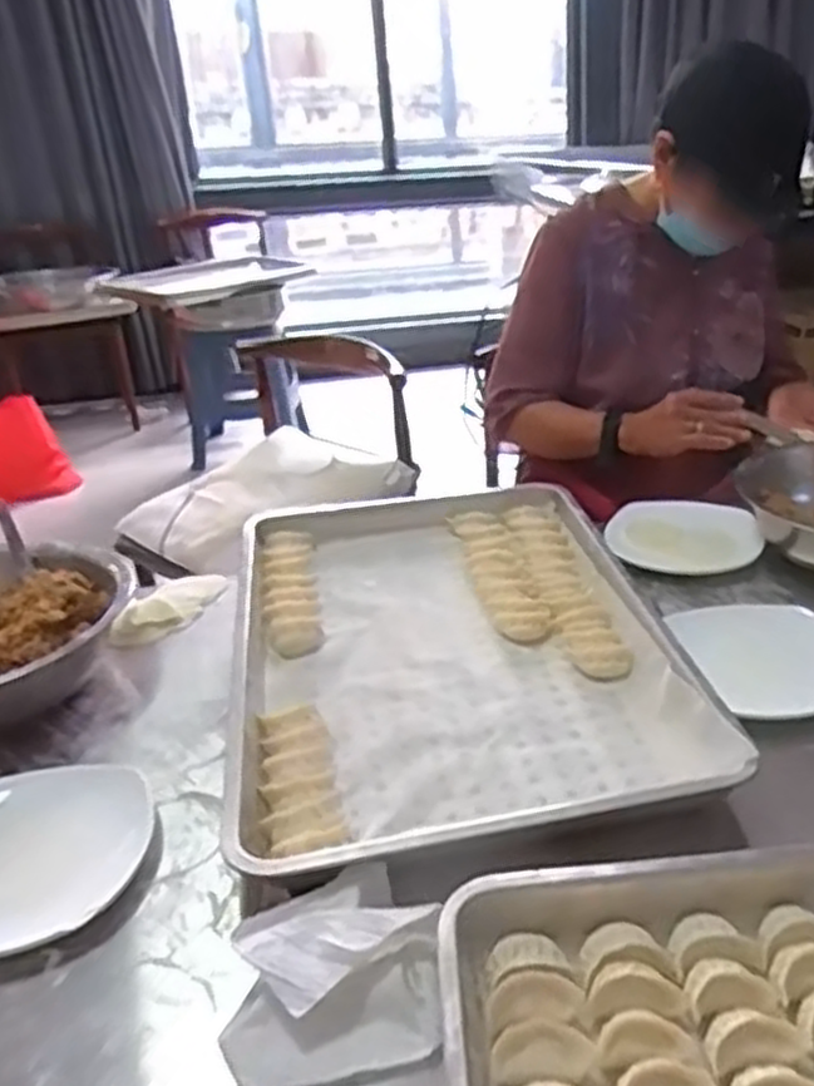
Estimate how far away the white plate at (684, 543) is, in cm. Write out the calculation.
Endpoints: (603, 534), (763, 541)
Actual size ≈ 18.7 cm
Size in the image = √((763 - 603)² + (541 - 534)²) = 160 px
Focal length ≈ 940 px
Depth = focal length · actual size / size in the image = 940 · 18.7 / 160 = 109.9 cm
